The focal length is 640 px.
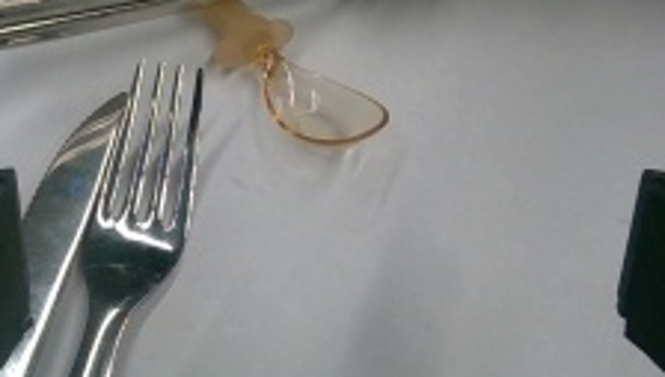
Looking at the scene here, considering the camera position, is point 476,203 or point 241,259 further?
point 476,203

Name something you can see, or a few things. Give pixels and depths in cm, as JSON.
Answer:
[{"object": "knife", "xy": [48, 265], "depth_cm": 14.2}, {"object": "fork", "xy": [138, 188], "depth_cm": 16.0}]

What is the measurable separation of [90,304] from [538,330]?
0.346ft

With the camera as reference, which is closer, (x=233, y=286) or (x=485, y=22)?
(x=233, y=286)

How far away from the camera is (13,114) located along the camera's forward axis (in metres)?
0.17

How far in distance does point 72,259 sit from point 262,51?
0.09 metres

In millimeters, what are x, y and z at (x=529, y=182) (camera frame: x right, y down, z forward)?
(56, -2, 191)

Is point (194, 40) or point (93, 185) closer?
point (93, 185)

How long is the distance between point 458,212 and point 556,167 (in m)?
0.04

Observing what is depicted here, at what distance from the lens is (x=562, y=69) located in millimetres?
227

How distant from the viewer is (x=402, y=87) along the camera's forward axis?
205mm

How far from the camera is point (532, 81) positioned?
0.721 feet

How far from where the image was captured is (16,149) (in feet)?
0.53

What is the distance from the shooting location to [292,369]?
0.14 metres

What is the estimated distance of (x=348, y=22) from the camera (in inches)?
8.65

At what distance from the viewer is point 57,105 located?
172 millimetres

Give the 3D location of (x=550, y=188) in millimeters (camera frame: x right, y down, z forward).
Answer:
(62, 0, 192)

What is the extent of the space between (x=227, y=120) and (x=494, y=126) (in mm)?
82
